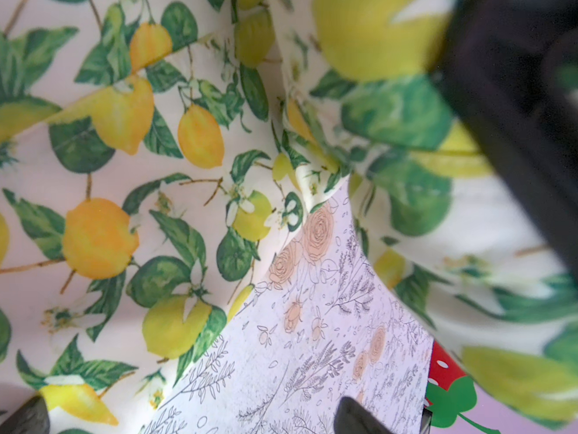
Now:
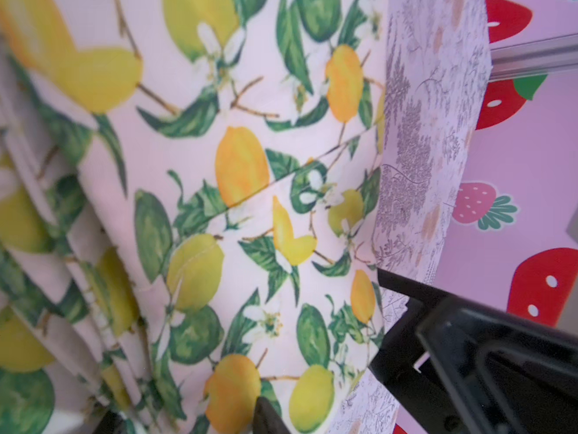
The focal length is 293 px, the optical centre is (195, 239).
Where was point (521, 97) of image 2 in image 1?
out of view
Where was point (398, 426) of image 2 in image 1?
[439, 343]
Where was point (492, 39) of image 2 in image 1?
out of view
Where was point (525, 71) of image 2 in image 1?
out of view
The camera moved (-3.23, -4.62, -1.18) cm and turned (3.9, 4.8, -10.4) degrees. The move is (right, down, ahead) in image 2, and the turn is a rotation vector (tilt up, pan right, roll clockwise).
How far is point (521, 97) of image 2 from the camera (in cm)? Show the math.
Match in image 1: out of view, so can't triangulate
Estimated depth ≈ 42.3 cm
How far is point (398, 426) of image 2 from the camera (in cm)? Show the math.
Match in image 1: (439, 343)
Lens distortion: small, but non-square pixels can throw off triangulation
Estimated depth ≈ 52.7 cm
